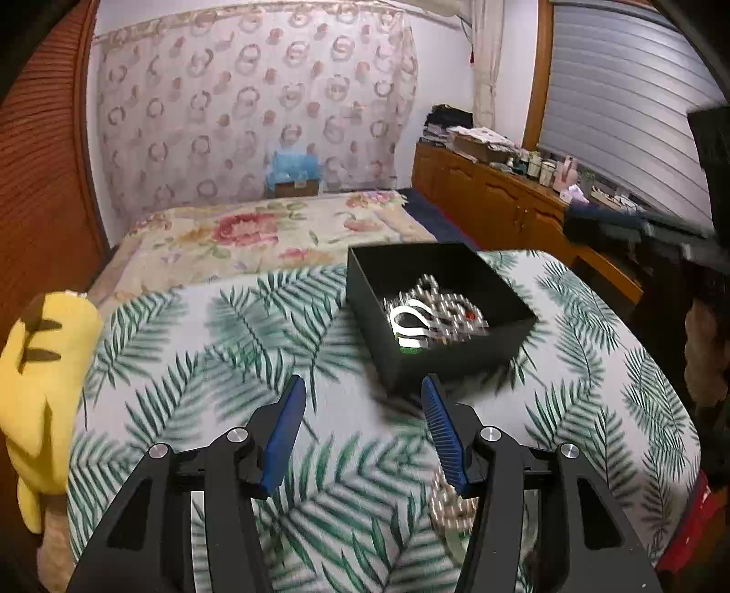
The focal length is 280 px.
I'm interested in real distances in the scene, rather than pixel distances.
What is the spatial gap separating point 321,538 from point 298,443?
67 millimetres

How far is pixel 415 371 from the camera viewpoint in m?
0.18

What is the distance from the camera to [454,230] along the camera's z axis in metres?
1.12

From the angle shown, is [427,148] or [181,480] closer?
[181,480]

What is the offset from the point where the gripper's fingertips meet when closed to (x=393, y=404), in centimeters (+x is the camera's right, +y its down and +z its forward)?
(2.1, 3.5, 6.8)

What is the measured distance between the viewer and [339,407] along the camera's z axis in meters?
0.19

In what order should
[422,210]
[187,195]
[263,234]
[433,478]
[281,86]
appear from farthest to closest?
[187,195]
[281,86]
[422,210]
[263,234]
[433,478]

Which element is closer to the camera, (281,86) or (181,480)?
(181,480)

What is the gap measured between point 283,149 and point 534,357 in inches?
78.78

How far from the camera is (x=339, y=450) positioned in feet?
0.55

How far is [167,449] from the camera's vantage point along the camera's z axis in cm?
6.1

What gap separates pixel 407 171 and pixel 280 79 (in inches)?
49.89

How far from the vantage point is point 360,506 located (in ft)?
0.46

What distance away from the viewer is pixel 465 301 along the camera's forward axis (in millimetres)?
283

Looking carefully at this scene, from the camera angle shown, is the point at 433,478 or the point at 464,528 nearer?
the point at 464,528

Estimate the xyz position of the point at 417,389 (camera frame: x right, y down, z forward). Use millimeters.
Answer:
(41, 61, 206)

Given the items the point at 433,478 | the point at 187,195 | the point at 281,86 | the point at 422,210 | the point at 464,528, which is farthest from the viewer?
the point at 187,195

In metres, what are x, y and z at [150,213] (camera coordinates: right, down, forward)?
(-1.556, -0.707, 1.507)

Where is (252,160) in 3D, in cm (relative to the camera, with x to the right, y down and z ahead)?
(-78.0, -103.8, 163.4)

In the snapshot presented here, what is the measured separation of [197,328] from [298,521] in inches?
7.55

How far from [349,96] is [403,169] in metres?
0.77

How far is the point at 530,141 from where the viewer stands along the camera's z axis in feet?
4.70

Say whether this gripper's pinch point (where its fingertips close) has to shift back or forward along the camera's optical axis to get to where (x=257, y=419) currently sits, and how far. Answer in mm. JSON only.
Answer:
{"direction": "back", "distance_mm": 45}

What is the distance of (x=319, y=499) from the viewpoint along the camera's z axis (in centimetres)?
14.2

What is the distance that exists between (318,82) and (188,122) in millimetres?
915

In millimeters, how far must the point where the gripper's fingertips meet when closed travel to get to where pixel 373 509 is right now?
87

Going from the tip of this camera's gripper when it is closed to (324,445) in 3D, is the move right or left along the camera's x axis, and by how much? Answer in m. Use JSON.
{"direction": "left", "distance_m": 0.027}
